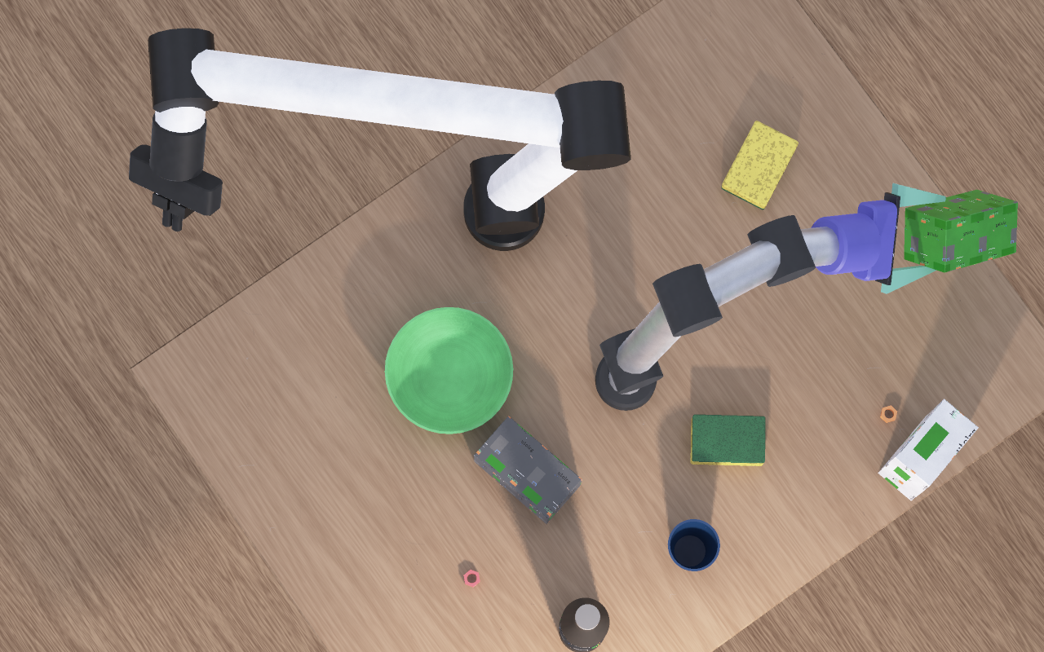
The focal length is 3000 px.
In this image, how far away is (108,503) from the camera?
4.747m

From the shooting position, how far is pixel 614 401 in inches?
151.38

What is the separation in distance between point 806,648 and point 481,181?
1.262 meters

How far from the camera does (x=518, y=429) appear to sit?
380.0 cm

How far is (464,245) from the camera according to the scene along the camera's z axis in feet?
12.837

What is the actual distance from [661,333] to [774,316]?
17.76 inches

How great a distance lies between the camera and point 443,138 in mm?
4852

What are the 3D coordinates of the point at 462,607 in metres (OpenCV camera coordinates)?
(-0.076, 0.360, 3.834)

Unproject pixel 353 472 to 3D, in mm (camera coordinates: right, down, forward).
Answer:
(-217, 188, 3862)

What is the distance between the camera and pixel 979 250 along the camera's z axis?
11.926ft

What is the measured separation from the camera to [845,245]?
3500 millimetres

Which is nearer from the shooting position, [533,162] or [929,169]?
[533,162]

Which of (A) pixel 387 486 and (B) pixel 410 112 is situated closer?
(B) pixel 410 112

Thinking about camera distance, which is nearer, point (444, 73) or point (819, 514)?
point (819, 514)

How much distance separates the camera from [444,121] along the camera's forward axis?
352.5 centimetres

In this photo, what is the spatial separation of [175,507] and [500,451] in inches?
43.03

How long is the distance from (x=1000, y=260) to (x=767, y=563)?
3.791 ft
